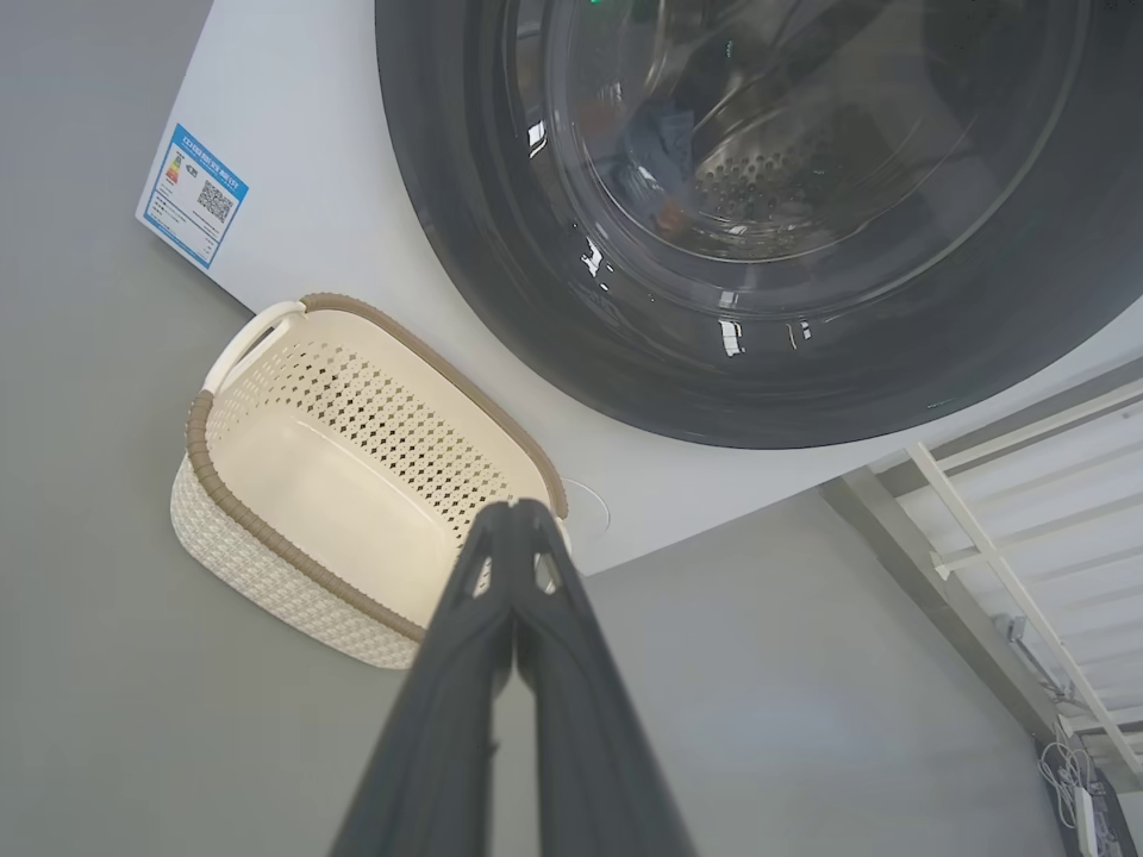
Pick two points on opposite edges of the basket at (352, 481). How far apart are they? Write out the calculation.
Actual span ≈ 23.4 cm
Endpoints: (253, 600), (450, 366)
Span in the image = √((450 - 253)² + (600 - 366)²) = 306 px
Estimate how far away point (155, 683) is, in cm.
37.0
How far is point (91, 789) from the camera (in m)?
0.322
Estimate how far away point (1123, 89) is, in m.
0.270
